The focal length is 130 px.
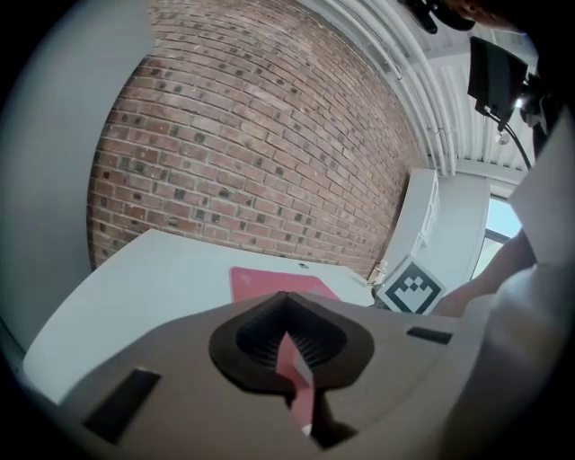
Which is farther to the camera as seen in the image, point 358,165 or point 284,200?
point 358,165

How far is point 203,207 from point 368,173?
3.481ft

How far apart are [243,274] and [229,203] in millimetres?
303

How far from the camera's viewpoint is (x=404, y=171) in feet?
3.719

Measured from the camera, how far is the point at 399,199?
3.948 ft

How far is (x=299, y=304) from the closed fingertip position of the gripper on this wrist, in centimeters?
2.3

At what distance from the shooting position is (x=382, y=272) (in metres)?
0.646

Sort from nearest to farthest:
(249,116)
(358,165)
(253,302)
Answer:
(253,302), (249,116), (358,165)

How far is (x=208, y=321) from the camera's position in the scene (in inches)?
2.41

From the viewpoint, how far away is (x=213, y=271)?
37.4cm

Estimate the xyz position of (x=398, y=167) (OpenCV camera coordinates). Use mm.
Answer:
(1115, -608, 1052)

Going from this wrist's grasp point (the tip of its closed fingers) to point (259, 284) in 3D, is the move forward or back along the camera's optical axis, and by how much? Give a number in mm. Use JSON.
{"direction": "forward", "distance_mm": 294}

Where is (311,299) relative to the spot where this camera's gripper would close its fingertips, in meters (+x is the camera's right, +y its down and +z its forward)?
(0.011, 0.000, -0.016)

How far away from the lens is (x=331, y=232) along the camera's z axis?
33.54 inches

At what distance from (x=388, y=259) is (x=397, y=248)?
0.470 ft

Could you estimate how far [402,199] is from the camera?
1250 mm

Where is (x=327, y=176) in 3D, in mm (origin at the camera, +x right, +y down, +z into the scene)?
(231, -293, 715)

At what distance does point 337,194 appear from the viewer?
2.578 ft

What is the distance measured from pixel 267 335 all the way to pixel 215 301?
267mm

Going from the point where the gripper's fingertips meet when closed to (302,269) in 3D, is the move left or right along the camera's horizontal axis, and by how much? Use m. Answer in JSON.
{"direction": "right", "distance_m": 0.071}

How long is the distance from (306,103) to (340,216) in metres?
0.679

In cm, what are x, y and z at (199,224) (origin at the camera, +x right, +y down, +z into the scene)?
(-36.6, -1.9, 51.1)

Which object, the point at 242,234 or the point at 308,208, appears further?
the point at 308,208

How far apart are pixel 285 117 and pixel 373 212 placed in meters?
0.964

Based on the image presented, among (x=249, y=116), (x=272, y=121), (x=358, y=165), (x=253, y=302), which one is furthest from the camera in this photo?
(x=358, y=165)

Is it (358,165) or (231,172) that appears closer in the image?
(231,172)

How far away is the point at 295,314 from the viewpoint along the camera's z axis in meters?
0.091
